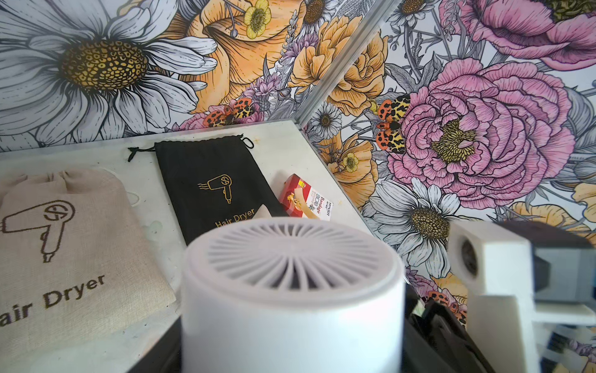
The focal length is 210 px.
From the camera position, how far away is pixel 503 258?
10.2 centimetres

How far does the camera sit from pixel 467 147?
0.53m

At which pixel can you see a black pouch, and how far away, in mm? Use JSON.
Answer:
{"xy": [209, 180], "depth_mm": 445}

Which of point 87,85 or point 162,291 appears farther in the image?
point 87,85

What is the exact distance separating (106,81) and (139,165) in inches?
5.26

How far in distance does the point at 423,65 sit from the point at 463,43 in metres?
0.08

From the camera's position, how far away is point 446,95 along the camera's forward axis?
0.53m

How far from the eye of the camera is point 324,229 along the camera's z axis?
0.09 metres

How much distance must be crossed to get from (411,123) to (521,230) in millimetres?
563

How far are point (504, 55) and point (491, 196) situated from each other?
303 mm

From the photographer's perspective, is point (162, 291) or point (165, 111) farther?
point (165, 111)

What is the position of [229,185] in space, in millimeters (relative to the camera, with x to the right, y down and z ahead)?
(-138, 11, 464)

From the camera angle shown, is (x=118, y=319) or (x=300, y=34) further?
(x=300, y=34)

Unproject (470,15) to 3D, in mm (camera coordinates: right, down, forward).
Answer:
(404, -348, 469)

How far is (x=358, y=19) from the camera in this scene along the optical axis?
57.0 centimetres

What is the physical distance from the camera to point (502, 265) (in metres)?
0.10

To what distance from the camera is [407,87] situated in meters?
0.58

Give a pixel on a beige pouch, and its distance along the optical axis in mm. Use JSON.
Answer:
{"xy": [64, 242], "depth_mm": 224}

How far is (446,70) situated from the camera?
0.52m
